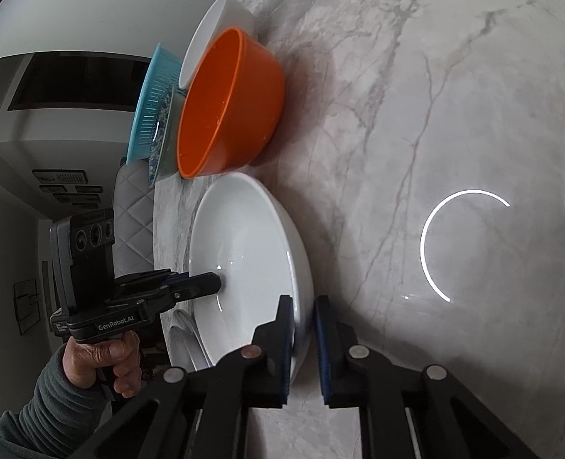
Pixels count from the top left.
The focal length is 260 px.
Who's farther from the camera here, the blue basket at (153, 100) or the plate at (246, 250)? The more distant is the blue basket.
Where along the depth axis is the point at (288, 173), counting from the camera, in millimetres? The point at (288, 173) sits about 153 millimetres away.
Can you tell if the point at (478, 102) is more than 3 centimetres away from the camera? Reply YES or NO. YES
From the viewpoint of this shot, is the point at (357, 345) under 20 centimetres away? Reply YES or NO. YES
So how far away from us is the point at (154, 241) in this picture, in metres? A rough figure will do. Estimated at 0.57 metres.
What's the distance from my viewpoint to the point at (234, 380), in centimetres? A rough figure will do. The point at (234, 380) sits about 6 centimetres away.
